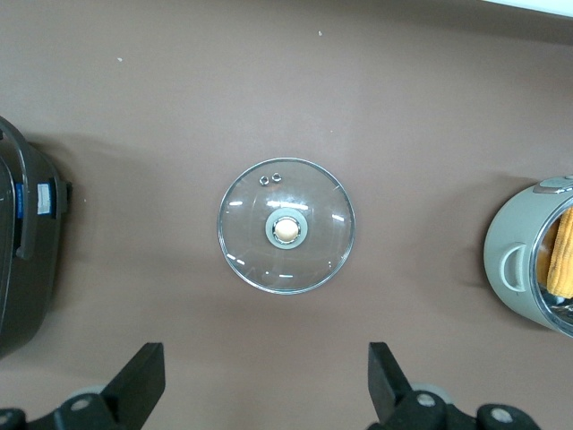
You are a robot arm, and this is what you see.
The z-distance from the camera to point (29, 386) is 0.620 m.
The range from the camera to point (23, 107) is 0.573 m.
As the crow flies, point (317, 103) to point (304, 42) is 0.103 m.
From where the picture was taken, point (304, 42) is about 0.581 m away.
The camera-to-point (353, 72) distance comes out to 0.588 m.
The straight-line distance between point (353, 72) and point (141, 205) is 0.430 m.
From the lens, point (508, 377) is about 0.655 m away.
